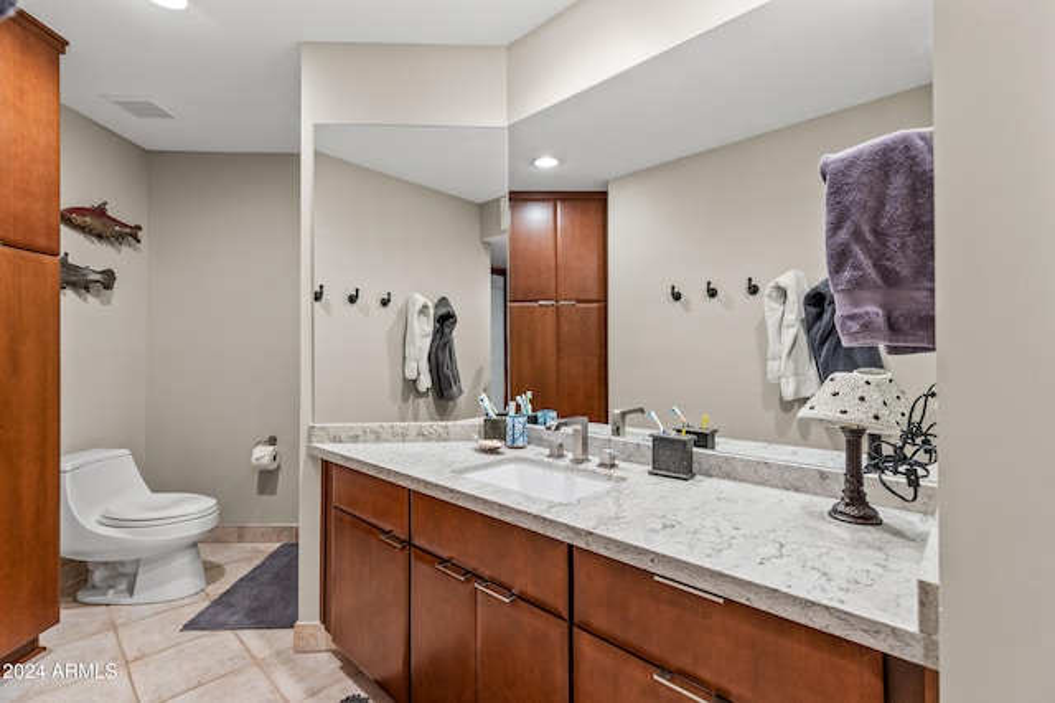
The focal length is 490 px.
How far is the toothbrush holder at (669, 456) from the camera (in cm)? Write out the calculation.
Edges: (671, 433), (671, 478)
Actual span ≈ 13.8 cm
Apparent span = 478 - 433 = 45 px
Depth = focal length * actual span / apparent span = 490 * 13.8 / 45 = 150.3 cm
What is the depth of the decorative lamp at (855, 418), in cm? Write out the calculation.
Edges: (856, 369), (855, 524)
Actual span ≈ 34.9 cm
Apparent span = sqrt((856 - 855)^2 + (524 - 369)^2) = 155 px
Depth = focal length * actual span / apparent span = 490 * 34.9 / 155 = 110.3 cm
